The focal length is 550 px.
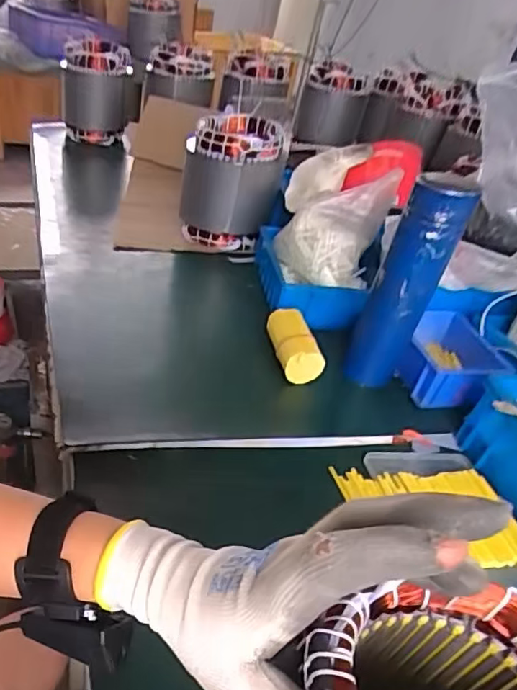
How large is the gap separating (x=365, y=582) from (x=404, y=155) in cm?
87.0

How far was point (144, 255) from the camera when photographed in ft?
3.16

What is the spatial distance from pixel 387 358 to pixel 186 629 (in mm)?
562

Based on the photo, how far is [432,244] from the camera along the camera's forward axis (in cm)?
66.9

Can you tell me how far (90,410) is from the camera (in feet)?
1.93

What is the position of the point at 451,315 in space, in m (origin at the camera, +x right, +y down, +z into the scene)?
(0.237, -0.018, 0.842)

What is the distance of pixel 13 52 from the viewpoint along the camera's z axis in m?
1.82

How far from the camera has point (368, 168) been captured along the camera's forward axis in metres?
1.00

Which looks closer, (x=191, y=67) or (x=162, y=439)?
(x=162, y=439)

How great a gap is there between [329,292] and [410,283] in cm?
15.8

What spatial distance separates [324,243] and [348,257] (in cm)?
4.0

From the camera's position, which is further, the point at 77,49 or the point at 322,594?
the point at 77,49

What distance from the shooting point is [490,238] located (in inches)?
35.73

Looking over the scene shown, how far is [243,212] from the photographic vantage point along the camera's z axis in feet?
3.61

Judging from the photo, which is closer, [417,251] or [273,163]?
[417,251]

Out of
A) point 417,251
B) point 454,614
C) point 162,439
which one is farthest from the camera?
point 417,251

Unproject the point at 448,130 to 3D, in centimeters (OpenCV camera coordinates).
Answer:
(35.7, -40.0, 145.8)

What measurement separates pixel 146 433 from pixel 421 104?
3.960 ft

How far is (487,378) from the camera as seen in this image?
0.70 m

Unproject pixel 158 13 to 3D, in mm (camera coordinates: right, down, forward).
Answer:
(-347, -948, 2001)

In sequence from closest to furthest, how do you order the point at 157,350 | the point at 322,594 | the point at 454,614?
the point at 322,594 → the point at 454,614 → the point at 157,350

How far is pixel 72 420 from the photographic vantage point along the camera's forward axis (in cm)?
56.0

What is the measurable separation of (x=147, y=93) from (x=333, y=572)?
4.712 ft
